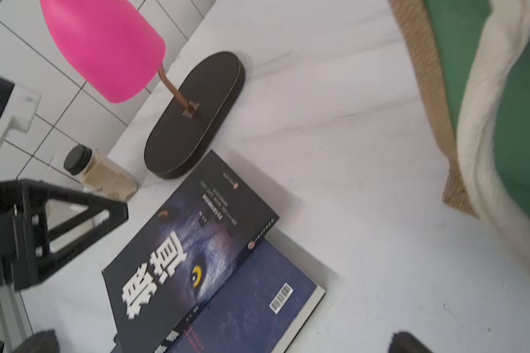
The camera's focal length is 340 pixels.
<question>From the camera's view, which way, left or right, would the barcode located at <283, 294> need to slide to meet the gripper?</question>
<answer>Left.</answer>
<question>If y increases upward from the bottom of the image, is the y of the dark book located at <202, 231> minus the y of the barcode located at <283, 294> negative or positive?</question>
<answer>Positive.</answer>
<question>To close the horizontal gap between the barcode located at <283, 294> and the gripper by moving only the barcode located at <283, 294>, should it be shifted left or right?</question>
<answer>Left.</answer>
